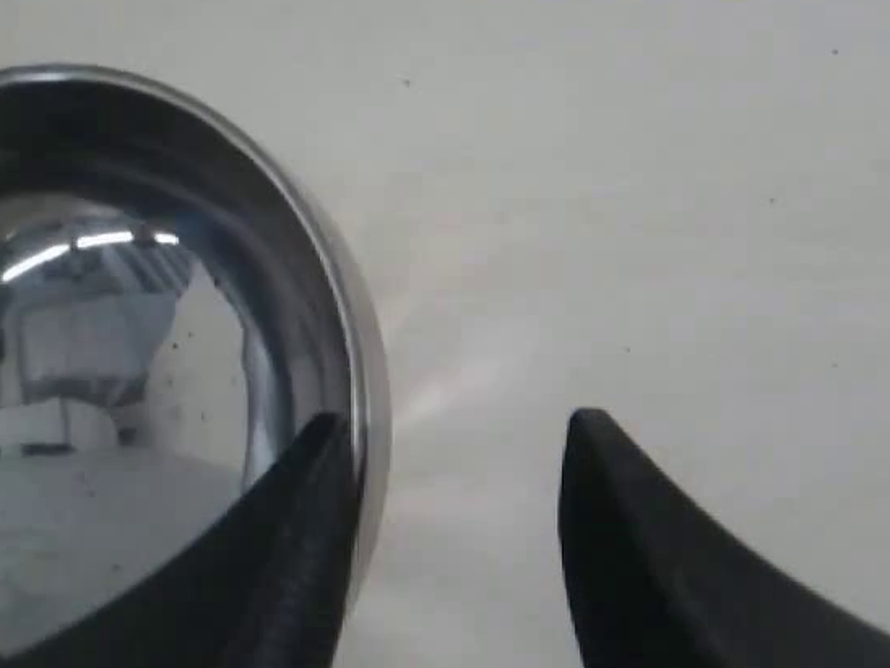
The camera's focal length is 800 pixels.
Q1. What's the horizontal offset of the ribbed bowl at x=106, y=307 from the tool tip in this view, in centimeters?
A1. Close to 7 cm to the left.

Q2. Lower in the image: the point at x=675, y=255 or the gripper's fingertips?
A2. In the image, the gripper's fingertips appear lower than the point at x=675, y=255.

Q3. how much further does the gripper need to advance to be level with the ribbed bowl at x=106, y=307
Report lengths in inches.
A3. 2 in.

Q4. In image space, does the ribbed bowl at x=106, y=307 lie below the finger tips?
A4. No.

